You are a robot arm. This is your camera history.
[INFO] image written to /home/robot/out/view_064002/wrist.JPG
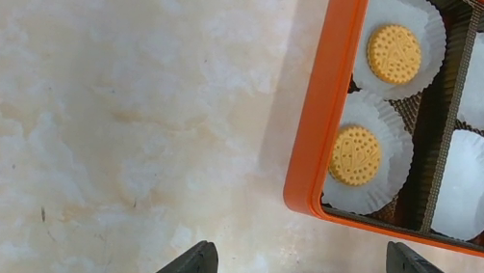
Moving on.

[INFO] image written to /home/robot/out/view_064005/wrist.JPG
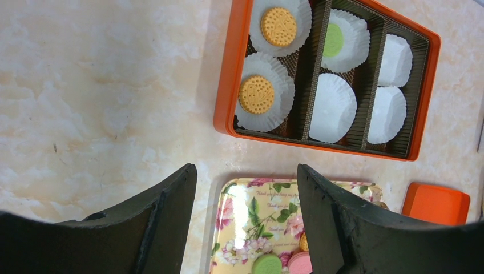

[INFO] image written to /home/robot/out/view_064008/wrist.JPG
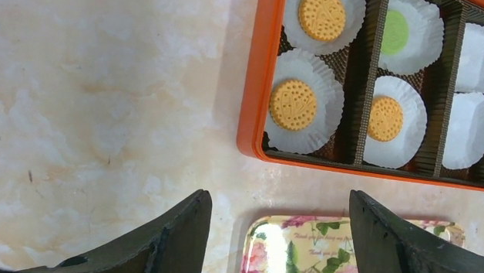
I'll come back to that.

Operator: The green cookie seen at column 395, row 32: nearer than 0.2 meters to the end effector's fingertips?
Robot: no
